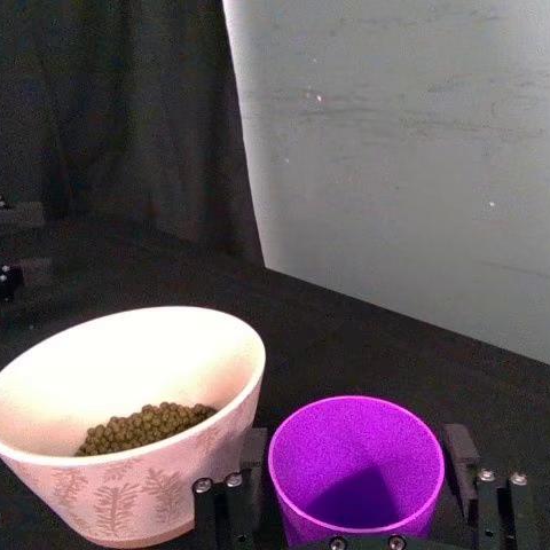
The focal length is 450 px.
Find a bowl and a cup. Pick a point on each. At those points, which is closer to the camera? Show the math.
Bowl: at (115, 363), depth ≈ 28.0 cm
Cup: at (356, 464), depth ≈ 18.2 cm
Comparison: 18.2 < 28.0
Answer: cup
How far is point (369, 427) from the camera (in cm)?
17.9
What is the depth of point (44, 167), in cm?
76.1
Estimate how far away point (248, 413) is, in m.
0.22
